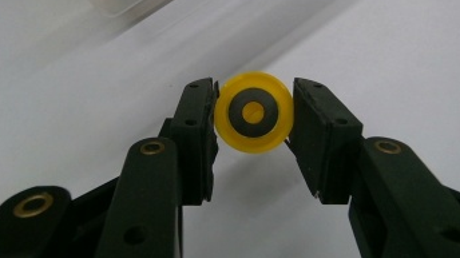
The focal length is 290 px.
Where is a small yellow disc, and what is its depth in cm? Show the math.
Position in the image: (254, 103)
Edges: (253, 72), (253, 153)
Apparent size = 153 - 72 = 81 px
Real size ~ 2.6 cm
Depth = focal length * real size / apparent size = 290 * 2.6 / 81 = 9.3 cm
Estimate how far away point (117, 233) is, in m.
0.048
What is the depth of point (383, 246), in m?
0.063
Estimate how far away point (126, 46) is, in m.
0.161
